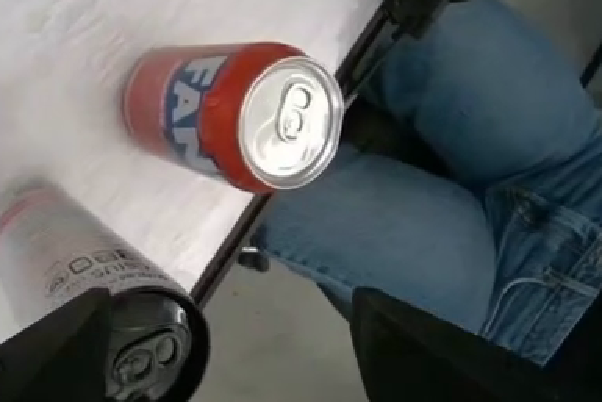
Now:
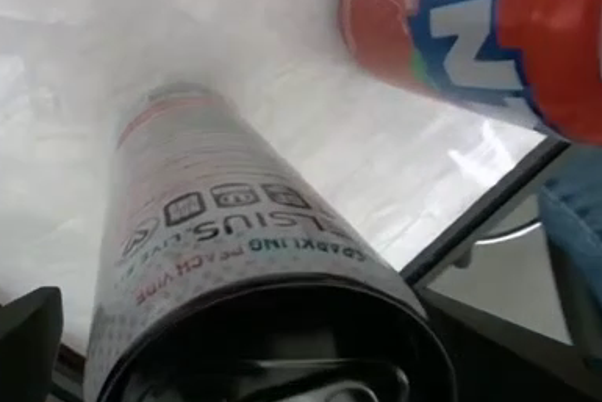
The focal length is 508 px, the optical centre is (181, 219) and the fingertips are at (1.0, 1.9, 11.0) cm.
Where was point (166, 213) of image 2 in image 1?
[71, 268]
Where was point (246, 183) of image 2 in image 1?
[108, 250]
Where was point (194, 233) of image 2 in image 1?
[92, 275]
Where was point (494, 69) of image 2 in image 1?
[206, 162]
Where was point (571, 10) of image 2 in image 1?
[228, 136]
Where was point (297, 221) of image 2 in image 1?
[137, 266]
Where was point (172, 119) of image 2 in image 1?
[40, 211]
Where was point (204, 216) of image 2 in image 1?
[93, 267]
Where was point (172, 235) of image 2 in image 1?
[80, 277]
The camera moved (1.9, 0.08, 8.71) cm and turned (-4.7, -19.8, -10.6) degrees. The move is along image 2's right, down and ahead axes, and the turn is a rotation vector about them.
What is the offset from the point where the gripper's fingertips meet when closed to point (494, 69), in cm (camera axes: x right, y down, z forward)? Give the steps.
Match in image 1: (206, 162)
Lens distortion: small
Without the rotation = (206, 162) rotated by (4.7, 19.8, 10.6) degrees = (409, 136)
Disparity in x = 409 − 494 = -85 px
Pixels from centre = 409 − 181 = 228 px
Depth = (focal length × move right − pixels from centre × move ahead) ÷ disparity = (508 × 1.9 − 228 × 8.71) ÷ (-85) = (965.2 − 1985.88) ÷ (-85) = -1020.68 ÷ (-85) = 12.0 cm
Right of the camera = (x − centre x) × depth ÷ focal length = (494 − 181) × 12.0 ÷ 508 = 7.4 cm
Down from the camera = (y − centre y) × depth ÷ focal length = (69 − 219) × 12.0 ÷ 508 = -3.5 cm
From the fingertips = (right, down, depth) − fingertips = (7.4, -3.5, 12.0) − (1.0, 1.9, 11.0) = (6.4, -5.4, 1.0) cm
Between the fingers? no
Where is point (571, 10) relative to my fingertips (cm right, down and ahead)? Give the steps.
Match in image 1: (228, 136)
Lens distortion: small
Without the rotation = (228, 136) rotated by (4.7, 19.8, 10.6) degrees = (442, 110)
Disparity in x = 442 − 571 = -129 px
Pixels from centre = 442 − 181 = 261 px
Depth = (focal length × move right − pixels from centre × move ahead) ÷ disparity = (508 × 1.9 − 261 × 8.71) ÷ (-129) = (965.2 − 2273.31) ÷ (-129) = -1308.11 ÷ (-129) = 10.1 cm
Right of the camera ≈ 7.9 cm
Down from the camera ≈ -4.2 cm
From the fingertips = (right, down, depth) − fingertips = (7.9, -4.2, 10.1) − (1.0, 1.9, 11.0) = (6.9, -6.1, -0.9) cm
Between the fingers? no
